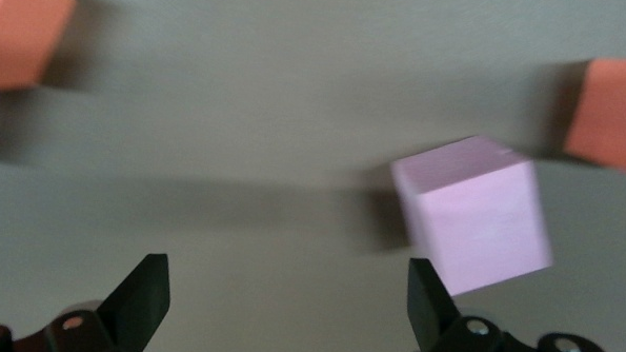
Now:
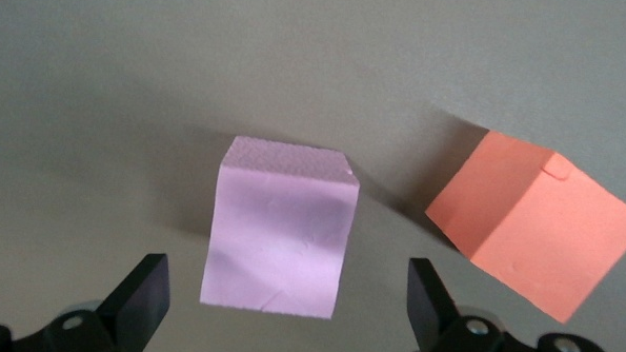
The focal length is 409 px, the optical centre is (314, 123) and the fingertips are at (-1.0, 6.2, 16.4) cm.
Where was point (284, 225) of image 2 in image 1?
[484, 215]
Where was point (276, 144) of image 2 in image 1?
[427, 154]
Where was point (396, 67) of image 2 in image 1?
[493, 49]
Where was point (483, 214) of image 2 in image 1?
[625, 132]
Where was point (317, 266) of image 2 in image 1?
[523, 232]
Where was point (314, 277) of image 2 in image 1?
[525, 241]
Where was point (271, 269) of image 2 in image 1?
[490, 249]
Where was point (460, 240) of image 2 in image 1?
[616, 162]
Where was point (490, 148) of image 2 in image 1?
[601, 73]
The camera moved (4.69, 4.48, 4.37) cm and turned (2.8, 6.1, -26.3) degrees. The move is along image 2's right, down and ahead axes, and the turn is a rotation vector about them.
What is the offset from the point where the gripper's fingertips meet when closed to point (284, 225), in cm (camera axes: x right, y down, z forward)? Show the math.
In image 1: (484, 215)
Lens distortion: small
Corrected for the turn = (484, 215) rotated by (-2.8, -6.1, 26.3) degrees = (378, 288)
Shift in x = 378 - 284 = 94 px
Pixels from centre = 378 - 314 = 64 px
Depth = (focal length × move right - pixels from centre × move ahead) / shift = (409 × 4.69 - 64 × 4.37) / 94 = (1918.21 - 279.68) / 94 = 1638.53 / 94 = 17.4 cm
Right of the camera = (x - centre x) × depth / focal length = (284 - 314) × 17.4 / 409 = -1.3 cm
Down from the camera = (y - centre y) × depth / focal length = (225 - 123) × 17.4 / 409 = 4.3 cm
Offset = (right, down, depth) - fingertips = (-1.3, 4.3, 17.4) - (-1.0, 6.2, 16.4) = (-0.3, -1.9, 1.0) cm
Between the fingers? no
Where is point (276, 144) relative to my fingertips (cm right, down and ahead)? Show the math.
In image 1: (427, 154)
Lens distortion: small
Corrected for the turn = (427, 154) rotated by (-2.8, -6.1, 26.3) degrees = (354, 209)
Shift in x = 354 - 276 = 78 px
Pixels from centre = 354 - 314 = 40 px
Depth = (focal length × move right - pixels from centre × move ahead) / shift = (409 × 4.69 - 40 × 4.37) / 78 = (1918.21 - 174.8) / 78 = 1743.41 / 78 = 22.4 cm
Right of the camera = (x - centre x) × depth / focal length = (276 - 314) × 22.4 / 409 = -2.1 cm
Down from the camera = (y - centre y) × depth / focal length = (144 - 123) × 22.4 / 409 = 1.2 cm
Offset = (right, down, depth) - fingertips = (-2.1, 1.2, 22.4) - (-1.0, 6.2, 16.4) = (-1.1, -5.0, 6.0) cm
Between the fingers? no
